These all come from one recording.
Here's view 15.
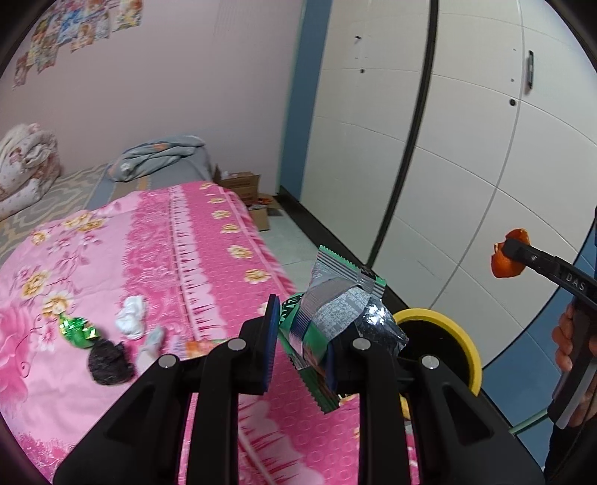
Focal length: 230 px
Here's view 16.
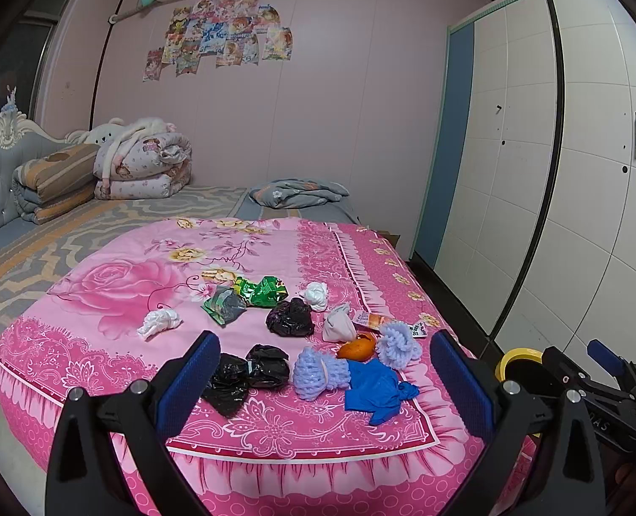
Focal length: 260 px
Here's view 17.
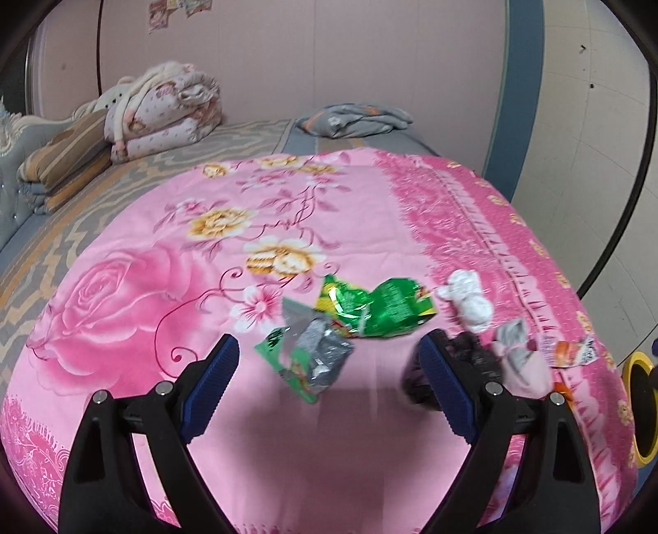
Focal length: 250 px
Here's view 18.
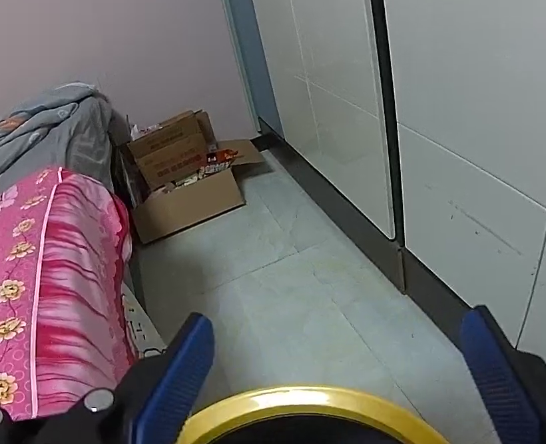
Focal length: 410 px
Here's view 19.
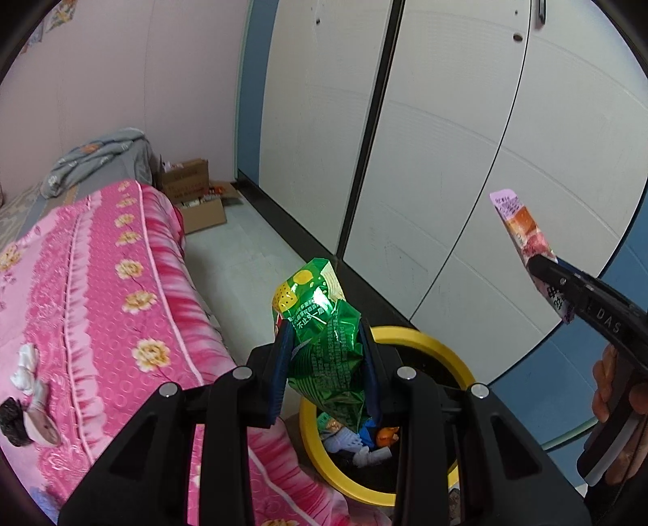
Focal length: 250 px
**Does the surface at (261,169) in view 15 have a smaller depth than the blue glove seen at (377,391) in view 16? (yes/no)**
No.

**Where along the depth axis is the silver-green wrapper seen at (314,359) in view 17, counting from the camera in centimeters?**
18.2

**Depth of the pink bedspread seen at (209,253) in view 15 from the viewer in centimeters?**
46.5

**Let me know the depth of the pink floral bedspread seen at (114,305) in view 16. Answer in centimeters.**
36.7

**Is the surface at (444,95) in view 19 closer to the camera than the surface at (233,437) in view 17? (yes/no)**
No.

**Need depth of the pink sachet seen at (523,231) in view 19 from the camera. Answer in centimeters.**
15.8

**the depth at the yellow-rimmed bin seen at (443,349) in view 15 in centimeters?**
43.5

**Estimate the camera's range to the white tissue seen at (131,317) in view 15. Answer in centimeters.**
26.4

